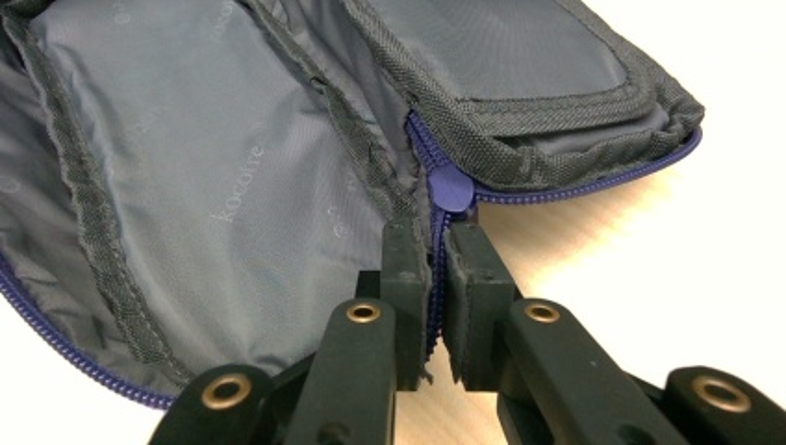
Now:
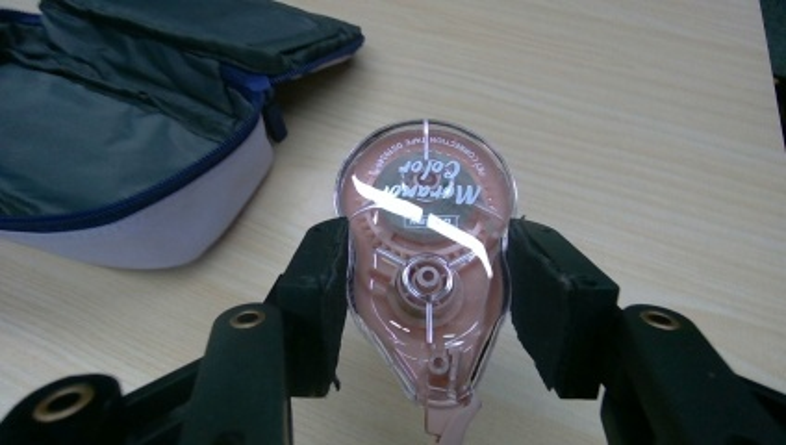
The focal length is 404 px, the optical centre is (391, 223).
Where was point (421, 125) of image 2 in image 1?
out of view
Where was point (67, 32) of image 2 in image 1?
out of view
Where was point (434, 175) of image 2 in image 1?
out of view
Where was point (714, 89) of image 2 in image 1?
out of view
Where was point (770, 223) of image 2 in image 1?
out of view
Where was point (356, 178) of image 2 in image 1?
out of view
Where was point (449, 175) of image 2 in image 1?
out of view
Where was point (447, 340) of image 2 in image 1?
out of view
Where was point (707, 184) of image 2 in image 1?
out of view
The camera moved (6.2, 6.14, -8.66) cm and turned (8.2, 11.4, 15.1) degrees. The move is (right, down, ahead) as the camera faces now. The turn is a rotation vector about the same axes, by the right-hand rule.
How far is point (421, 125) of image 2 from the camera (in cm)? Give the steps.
In image 1: out of view, so can't triangulate
Estimated depth ≈ 11.6 cm
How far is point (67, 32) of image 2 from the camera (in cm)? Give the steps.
In image 1: out of view, so can't triangulate
Estimated depth ≈ 24.8 cm
